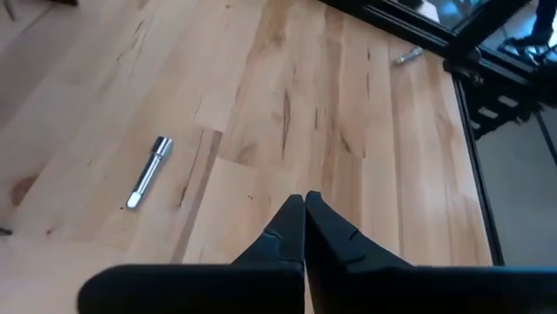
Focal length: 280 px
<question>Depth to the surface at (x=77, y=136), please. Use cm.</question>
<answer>25.3 cm</answer>
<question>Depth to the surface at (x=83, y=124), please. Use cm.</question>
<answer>25.9 cm</answer>
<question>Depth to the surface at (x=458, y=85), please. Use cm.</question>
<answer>51.5 cm</answer>
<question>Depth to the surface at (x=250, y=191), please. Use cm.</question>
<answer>28.5 cm</answer>
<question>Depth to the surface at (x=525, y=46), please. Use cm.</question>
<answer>213.5 cm</answer>
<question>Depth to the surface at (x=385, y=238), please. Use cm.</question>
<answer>31.4 cm</answer>
